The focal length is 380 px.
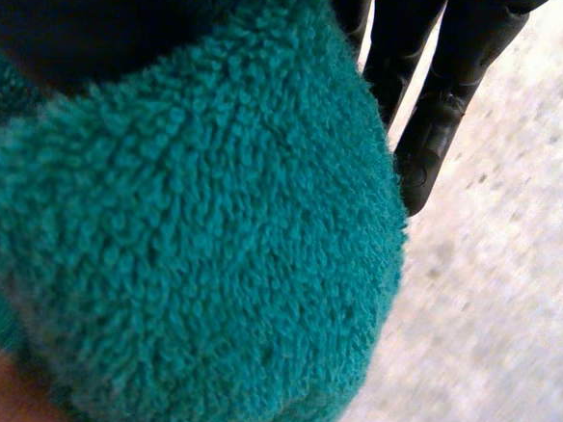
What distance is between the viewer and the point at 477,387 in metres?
0.440

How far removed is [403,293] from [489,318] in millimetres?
105

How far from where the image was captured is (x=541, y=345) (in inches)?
17.49

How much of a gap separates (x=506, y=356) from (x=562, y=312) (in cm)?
8.7

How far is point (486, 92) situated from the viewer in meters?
0.515

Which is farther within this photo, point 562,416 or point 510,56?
point 510,56

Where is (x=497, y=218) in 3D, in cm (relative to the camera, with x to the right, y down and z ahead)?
(27.6, 0.9, 47.8)

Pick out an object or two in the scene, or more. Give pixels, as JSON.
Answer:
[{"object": "green towel", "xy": [194, 248]}]

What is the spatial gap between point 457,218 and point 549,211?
116 millimetres

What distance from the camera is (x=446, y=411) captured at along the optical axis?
1.435 feet

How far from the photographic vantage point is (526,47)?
523 millimetres

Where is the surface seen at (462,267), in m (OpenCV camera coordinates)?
(0.225, 0.070, 0.469)

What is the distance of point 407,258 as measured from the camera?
47.6 centimetres

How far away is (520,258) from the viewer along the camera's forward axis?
466mm

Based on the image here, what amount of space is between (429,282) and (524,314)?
11.7cm

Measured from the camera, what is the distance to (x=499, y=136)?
0.500 meters
